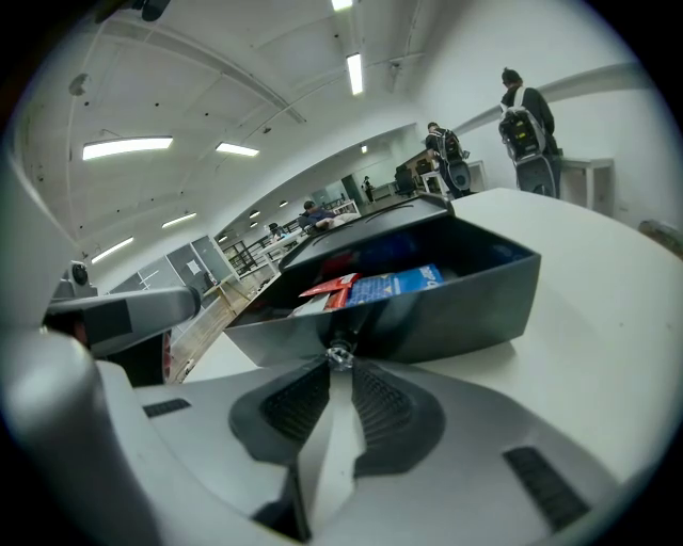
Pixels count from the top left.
Any idea how far point column 239, row 256 is from point column 406, row 326? I need it in cm. Answer in JSON.
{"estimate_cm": 588}
How far does point column 388, row 145 lie from the point of view of this shot? I need it in cm. Answer in JSON.
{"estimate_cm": 391}
which one is more distant point column 288, row 241 or point column 334, row 153
Answer in JSON.
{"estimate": "point column 334, row 153"}
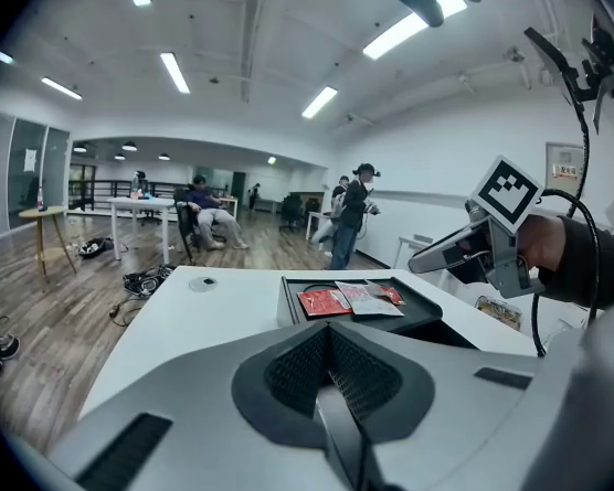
Any idea how far point column 260, row 146 is from point column 403, row 224? I need it in cm. Answer in JSON.
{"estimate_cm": 366}
How far does point column 436, row 189 lie from the point of view of this shot? I need it in cm. Answer in JSON.
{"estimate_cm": 189}
which one is more distant point column 209, row 245 or point column 260, row 146
Answer in JSON.
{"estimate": "point column 260, row 146"}
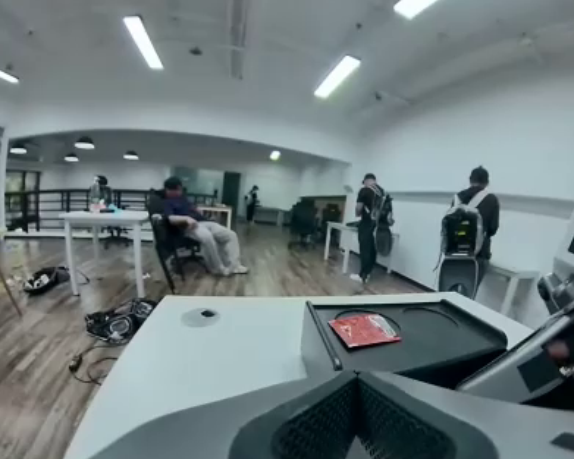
Any idea how far point column 198, row 280 is from point column 287, row 235? I need it in cm. Answer in JSON.
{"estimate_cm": 314}
How far does point column 287, row 235 lie from the point of view of this shot? I need it in cm. Answer in JSON.
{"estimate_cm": 546}
which one is more distant point column 545, row 195 or point column 336, row 242
Answer in JSON.
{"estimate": "point column 336, row 242"}
